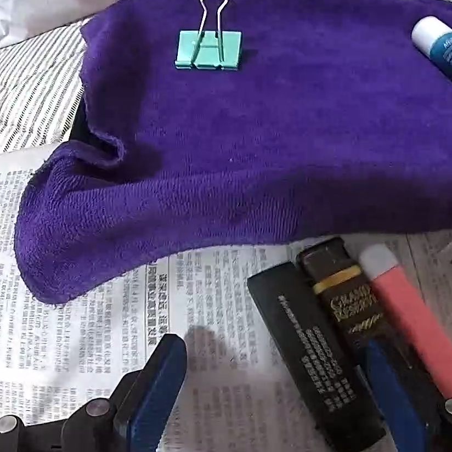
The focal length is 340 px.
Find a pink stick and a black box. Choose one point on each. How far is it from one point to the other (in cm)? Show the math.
Pink stick: at (413, 316), depth: about 12.8 cm
Black box: at (319, 360), depth: about 11.6 cm
Gap across the image: about 4.3 cm
Depth gap = 12.8 - 11.6 = 1.2 cm
Straight-line distance = sqrt(gap across the image^2 + depth gap^2) = sqrt(4.3^2 + 1.2^2) = 4.5 cm
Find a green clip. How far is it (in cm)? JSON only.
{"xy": [207, 47], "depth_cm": 18.6}
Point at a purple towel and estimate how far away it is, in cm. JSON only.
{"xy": [308, 136], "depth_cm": 17.3}
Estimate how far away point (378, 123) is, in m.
0.185
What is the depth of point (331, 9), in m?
0.226
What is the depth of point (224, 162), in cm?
16.0
